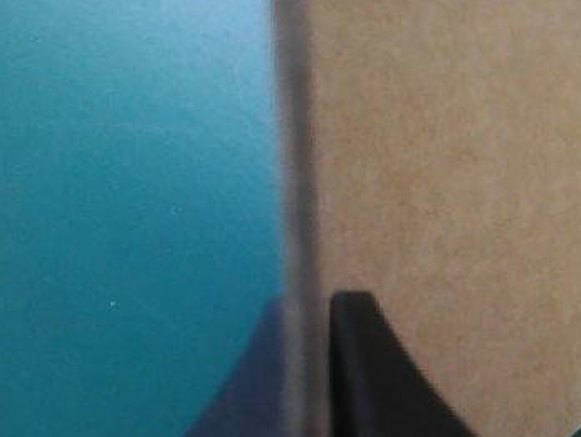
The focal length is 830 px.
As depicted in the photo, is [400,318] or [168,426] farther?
[168,426]

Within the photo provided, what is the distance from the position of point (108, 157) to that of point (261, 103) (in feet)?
0.242

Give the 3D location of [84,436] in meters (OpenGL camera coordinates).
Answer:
(-0.088, -0.092, -0.372)

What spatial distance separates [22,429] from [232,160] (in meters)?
0.150

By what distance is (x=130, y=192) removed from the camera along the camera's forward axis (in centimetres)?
36.8

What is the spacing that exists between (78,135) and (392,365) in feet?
0.995

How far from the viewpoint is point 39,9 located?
0.379 meters

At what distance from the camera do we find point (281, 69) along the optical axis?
1.154 ft

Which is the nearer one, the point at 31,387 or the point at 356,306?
the point at 356,306

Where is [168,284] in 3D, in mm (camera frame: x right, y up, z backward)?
(-52, -28, -363)

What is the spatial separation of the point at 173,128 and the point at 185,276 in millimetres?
64

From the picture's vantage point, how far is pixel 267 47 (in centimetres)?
35.3

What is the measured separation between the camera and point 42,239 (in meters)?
0.378

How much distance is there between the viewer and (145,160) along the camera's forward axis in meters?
0.366

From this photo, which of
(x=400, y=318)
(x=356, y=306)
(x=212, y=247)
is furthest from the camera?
(x=212, y=247)

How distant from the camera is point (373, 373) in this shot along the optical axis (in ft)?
0.306

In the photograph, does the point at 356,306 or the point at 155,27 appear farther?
the point at 155,27

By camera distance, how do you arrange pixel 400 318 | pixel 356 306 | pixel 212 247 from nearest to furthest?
pixel 356 306, pixel 400 318, pixel 212 247

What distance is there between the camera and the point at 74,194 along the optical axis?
0.375 m

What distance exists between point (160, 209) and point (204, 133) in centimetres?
3.8

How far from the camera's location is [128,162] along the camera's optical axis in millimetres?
368

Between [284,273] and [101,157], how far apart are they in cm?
9.8

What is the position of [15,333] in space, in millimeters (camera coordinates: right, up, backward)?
(-121, -50, -381)
